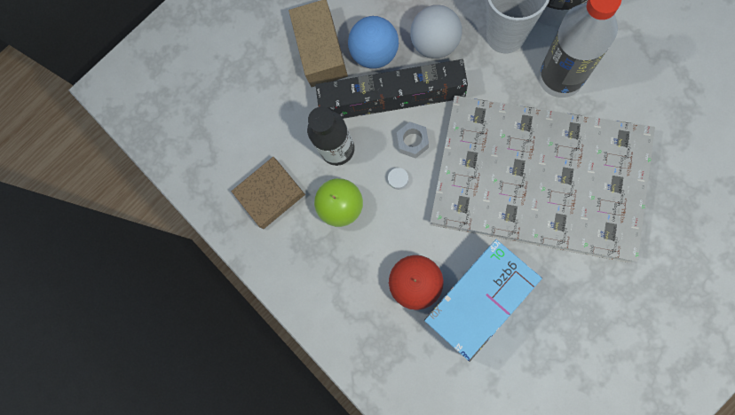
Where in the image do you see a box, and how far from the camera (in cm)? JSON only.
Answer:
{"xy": [483, 300], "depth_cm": 60.5}

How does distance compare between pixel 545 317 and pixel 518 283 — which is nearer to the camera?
pixel 518 283

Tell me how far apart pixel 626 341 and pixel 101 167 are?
1.460 metres

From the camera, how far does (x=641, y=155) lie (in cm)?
65.9

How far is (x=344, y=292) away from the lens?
2.266 feet

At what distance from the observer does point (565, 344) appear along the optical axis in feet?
2.134

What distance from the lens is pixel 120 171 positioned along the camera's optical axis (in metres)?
1.575

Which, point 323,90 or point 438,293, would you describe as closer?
point 438,293

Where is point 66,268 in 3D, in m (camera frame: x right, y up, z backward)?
(-0.433, -0.087, -0.782)

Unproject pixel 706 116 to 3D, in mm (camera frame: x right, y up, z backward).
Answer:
(427, 115, -683)

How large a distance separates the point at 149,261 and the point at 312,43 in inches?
24.26

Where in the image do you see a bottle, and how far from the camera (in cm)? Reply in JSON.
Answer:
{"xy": [330, 136], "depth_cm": 63.0}

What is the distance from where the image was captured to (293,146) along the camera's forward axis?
735 mm

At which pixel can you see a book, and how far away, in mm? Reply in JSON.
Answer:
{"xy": [544, 178], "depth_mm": 666}

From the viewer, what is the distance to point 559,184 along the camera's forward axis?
26.10 inches

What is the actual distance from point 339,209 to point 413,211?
103 millimetres

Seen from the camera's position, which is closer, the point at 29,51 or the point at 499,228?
the point at 499,228

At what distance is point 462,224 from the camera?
0.667 metres

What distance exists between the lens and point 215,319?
1.129 m

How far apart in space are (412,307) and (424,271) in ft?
0.149
